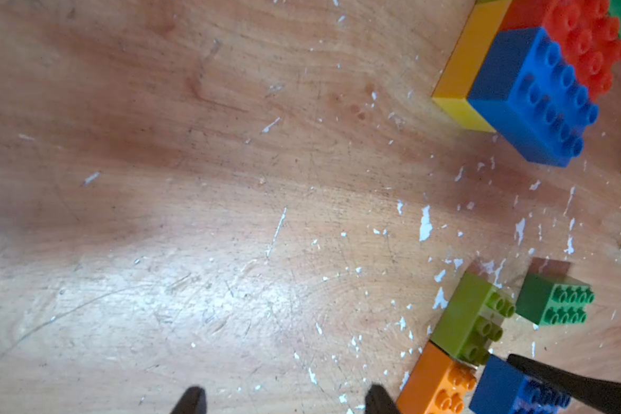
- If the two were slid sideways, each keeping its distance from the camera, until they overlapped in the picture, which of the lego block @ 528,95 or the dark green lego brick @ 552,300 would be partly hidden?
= the dark green lego brick
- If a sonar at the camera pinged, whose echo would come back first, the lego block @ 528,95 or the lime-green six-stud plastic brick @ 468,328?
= the lego block
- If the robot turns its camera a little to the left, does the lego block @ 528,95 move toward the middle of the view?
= no
